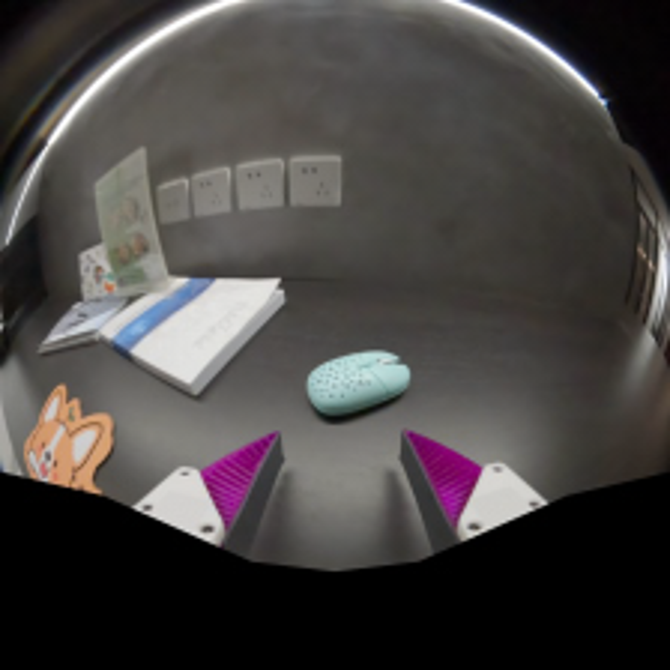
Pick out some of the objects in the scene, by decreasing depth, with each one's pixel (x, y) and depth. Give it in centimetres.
1. white wall socket: [171, 201]; 41.3 cm
2. white wall socket: [210, 192]; 40.5 cm
3. white wall socket: [261, 183]; 39.5 cm
4. white wall socket: [315, 180]; 39.0 cm
5. white booklet: [189, 330]; 31.8 cm
6. mint green computer mouse: [360, 381]; 23.8 cm

